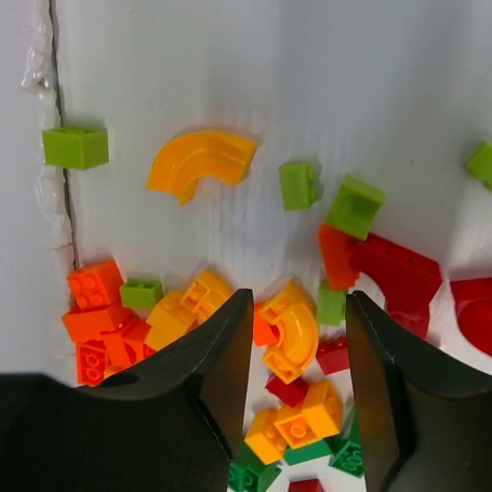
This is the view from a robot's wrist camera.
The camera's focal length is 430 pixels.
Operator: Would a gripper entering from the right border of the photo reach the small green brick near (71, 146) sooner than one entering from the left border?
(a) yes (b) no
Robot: (b)
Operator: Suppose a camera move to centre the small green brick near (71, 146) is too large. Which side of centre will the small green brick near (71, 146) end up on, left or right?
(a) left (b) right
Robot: (b)
